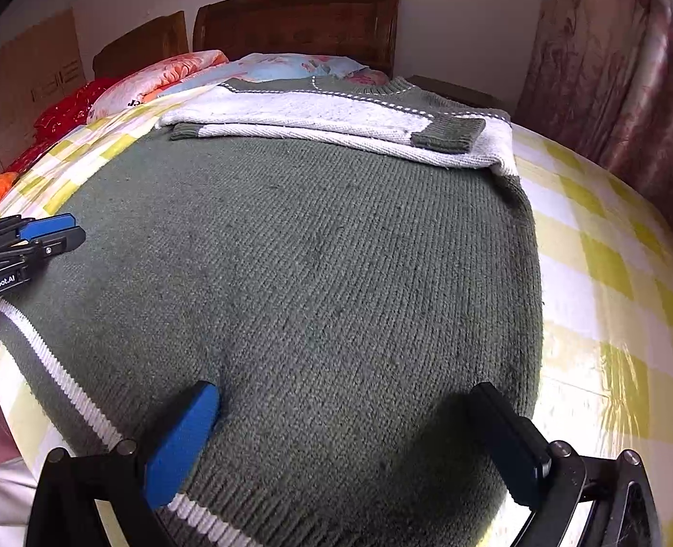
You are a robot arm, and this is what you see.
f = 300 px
Looking at point (523, 390) and point (503, 181), the camera sits closer to point (523, 390).
The camera is separated from point (519, 188) by 17.9 cm.
Comparing point (251, 101) with point (175, 505), the nearer to the camera is point (175, 505).
The distance from point (503, 181) to point (519, 188) is 1.4 cm.
When point (326, 197) and point (207, 343) are compared by camera distance, the farther is point (326, 197).
As the crow flies, point (326, 197) to point (523, 390) is 15.0 cm.
Point (251, 101) and point (175, 505) are 35.9 cm apart.
